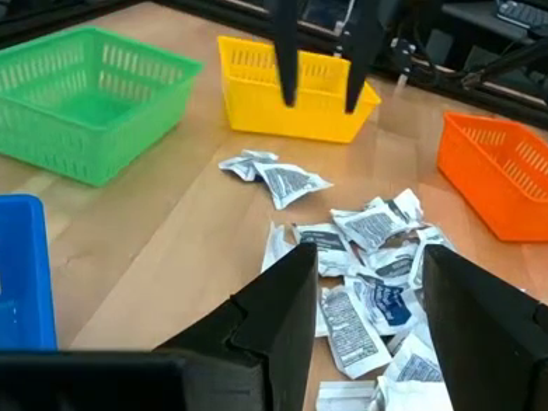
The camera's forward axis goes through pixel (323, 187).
**What are the camera-frame x, y, z coordinates of the white packet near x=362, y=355, in inches? The axes are x right, y down, z forward.**
0.8, 3.5, 9.6

